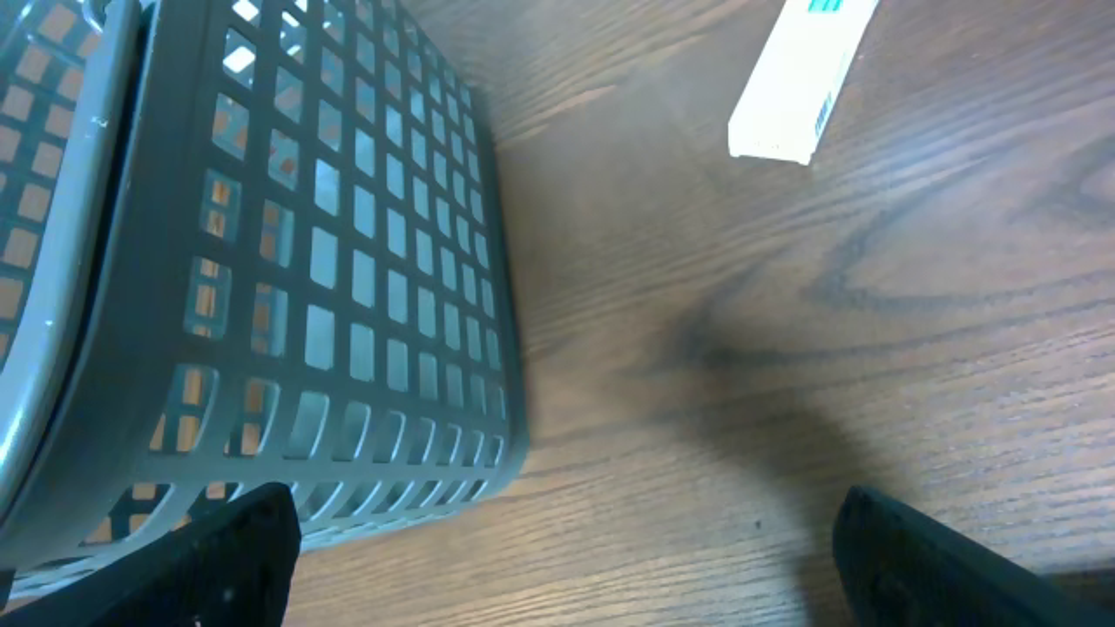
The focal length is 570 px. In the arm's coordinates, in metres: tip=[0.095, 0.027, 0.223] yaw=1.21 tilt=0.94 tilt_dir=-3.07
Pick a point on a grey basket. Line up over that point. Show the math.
Grey basket: pixel (256, 324)
Going straight down, the gripper lands at: (782, 526)
Error right in the picture ≈ -0.123 m
Error up in the picture ≈ 0.058 m
Picture right, in the arm's axes = (cos(yaw), sin(yaw)) = (cos(1.21), sin(1.21)) = (0.353, 0.936)
Picture up, in the arm's axes = (-sin(yaw), cos(yaw)) = (-0.936, 0.353)
Move = error right × picture right + error up × picture up = -0.123 × (0.353, 0.936) + 0.058 × (-0.936, 0.353) = (-0.098, -0.095) m
Target = tip + move = (0.095, 0.027) + (-0.098, -0.095) = (-0.003, -0.068) m
Length of the move = √((-0.098)² + (-0.095)²) = 0.136 m
Already lined up (within 0.02 m)? 0.136 ≥ 0.02, so no
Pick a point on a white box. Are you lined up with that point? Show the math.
White box: pixel (784, 110)
Going straight down, the gripper lands at: (782, 526)
Error right in the picture ≈ 0.033 m
Error up in the picture ≈ 0.230 m
Picture right, in the arm's axes = (cos(yaw), sin(yaw)) = (cos(1.21), sin(1.21)) = (0.353, 0.936)
Picture up, in the arm's axes = (-sin(yaw), cos(yaw)) = (-0.936, 0.353)
Move = error right × picture right + error up × picture up = 0.033 × (0.353, 0.936) + 0.230 × (-0.936, 0.353) = (-0.204, 0.112) m
Target = tip + move = (0.095, 0.027) + (-0.204, 0.112) = (-0.109, 0.139) m
Length of the move = √((-0.204)² + 0.112²) = 0.233 m
Lined up (within 0.02 m)? 0.233 ≥ 0.02, so no
